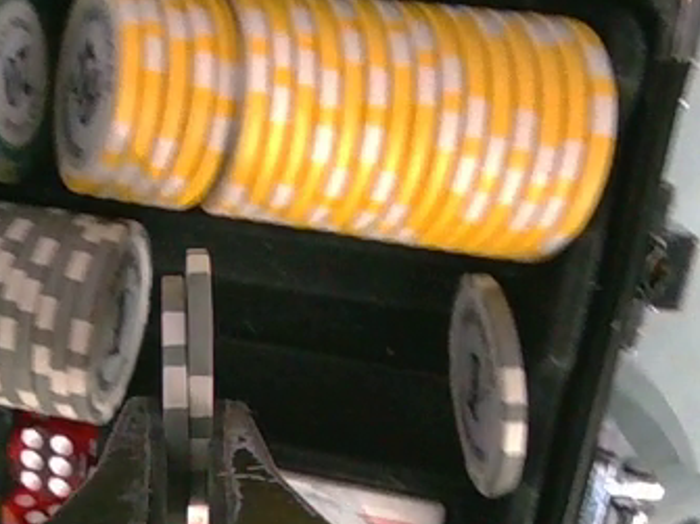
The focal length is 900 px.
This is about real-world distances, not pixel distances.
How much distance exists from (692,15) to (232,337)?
0.10 m

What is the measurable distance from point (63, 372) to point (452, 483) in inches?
3.01

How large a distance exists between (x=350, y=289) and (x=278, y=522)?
0.10m

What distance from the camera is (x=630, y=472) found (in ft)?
0.55

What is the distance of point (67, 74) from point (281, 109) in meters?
0.05

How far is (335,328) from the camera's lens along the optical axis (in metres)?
0.19

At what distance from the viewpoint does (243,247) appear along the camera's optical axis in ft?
0.59

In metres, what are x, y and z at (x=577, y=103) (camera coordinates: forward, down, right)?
(0.138, -0.023, 0.032)

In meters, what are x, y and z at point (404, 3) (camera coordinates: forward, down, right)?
(0.148, -0.041, 0.008)

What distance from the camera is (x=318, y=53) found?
142 mm

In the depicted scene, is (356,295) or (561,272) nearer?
(561,272)

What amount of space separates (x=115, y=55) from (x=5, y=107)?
0.080 ft

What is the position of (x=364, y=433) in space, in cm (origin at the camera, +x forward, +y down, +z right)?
(18.0, 3.4, 0.2)

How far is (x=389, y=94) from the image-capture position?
140 mm

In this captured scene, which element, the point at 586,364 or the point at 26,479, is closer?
the point at 586,364

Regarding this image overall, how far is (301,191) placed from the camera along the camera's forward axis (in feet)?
0.49

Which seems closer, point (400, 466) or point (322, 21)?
point (322, 21)

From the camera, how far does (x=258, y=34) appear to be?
5.61 inches

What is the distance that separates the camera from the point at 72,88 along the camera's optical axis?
165mm

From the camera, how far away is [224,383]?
0.19m

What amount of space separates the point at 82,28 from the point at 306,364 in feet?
0.26
